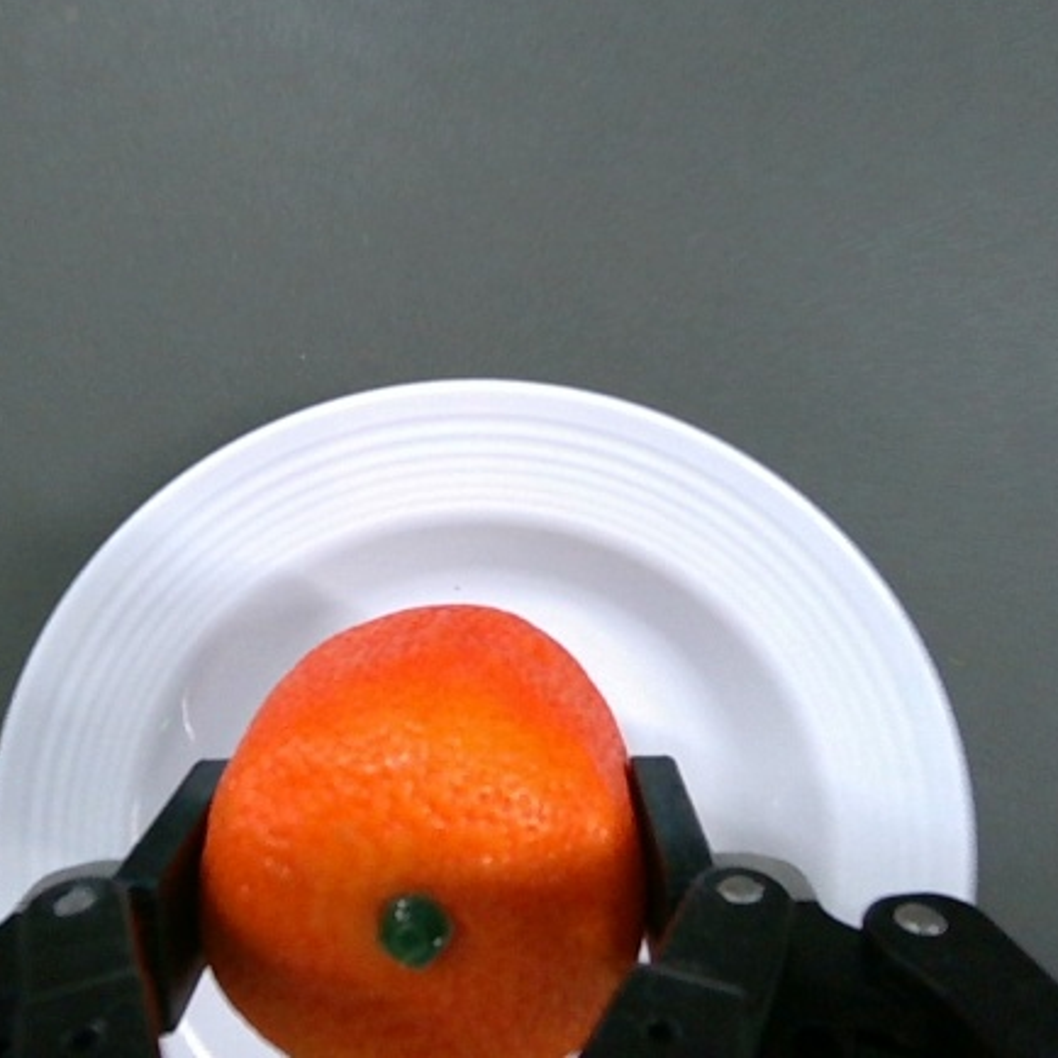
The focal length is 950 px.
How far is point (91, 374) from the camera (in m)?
0.240
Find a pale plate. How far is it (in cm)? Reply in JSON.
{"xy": [752, 654], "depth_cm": 22.6}
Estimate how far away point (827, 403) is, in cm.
24.0
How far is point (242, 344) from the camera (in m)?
0.239
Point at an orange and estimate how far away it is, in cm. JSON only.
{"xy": [422, 856], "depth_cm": 11.9}
